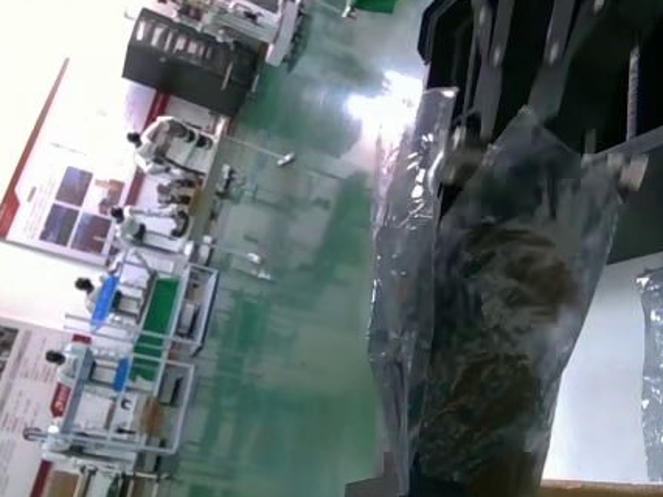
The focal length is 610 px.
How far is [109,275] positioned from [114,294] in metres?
0.21

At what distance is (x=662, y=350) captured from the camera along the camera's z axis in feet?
1.51

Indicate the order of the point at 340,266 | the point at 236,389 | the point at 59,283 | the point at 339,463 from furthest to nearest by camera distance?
1. the point at 59,283
2. the point at 236,389
3. the point at 340,266
4. the point at 339,463

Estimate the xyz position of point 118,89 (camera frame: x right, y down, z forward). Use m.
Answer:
(-2.565, -1.929, 7.576)

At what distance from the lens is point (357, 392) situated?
9.351ft

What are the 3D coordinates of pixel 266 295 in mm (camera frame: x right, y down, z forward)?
(-501, 370, 4824)

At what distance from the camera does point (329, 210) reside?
4.00m

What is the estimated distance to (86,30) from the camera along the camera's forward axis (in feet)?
24.91

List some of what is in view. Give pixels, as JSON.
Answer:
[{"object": "bag", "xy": [489, 300]}]

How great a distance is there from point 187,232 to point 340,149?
1.65 metres

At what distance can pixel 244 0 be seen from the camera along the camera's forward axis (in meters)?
6.52

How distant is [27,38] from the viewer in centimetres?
742.7

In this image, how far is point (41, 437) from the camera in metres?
6.53

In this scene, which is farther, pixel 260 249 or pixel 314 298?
pixel 260 249

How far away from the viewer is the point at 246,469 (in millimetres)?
4057

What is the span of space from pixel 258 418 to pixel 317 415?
41.01 inches

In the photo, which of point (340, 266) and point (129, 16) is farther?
point (129, 16)

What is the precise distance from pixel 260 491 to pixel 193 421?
2.46 metres
